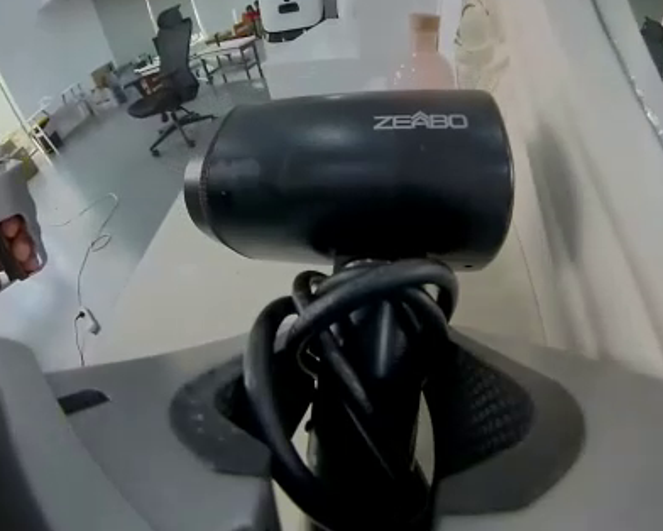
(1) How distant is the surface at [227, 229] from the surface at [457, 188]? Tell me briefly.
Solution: Estimated: 3.6 inches.
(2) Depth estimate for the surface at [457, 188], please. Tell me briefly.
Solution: Roughly 3.0 inches from the viewpoint.
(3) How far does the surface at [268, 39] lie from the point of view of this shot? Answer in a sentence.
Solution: It's roughly 65.1 inches from the lens.
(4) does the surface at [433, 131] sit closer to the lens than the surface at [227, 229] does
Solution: Yep.
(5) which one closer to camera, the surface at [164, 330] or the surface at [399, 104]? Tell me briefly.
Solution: The surface at [399, 104], it seems.
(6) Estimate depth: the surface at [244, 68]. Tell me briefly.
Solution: Approximately 111.7 inches.
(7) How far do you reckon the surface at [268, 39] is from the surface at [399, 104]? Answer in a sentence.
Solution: It's about 98.5 inches.
